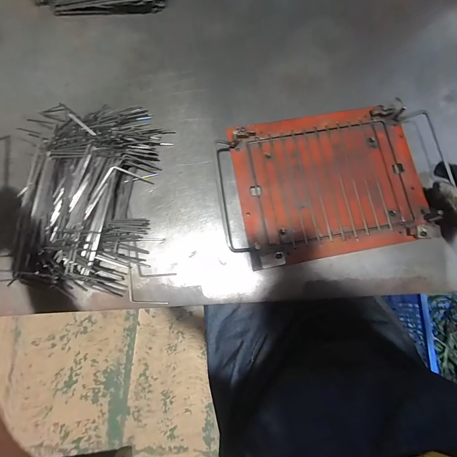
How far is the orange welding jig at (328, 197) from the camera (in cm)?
46.3
